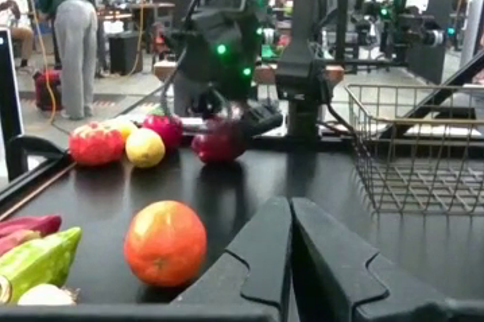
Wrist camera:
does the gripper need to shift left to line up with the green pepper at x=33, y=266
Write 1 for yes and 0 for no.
1
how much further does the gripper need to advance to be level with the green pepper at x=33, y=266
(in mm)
195 mm forward.
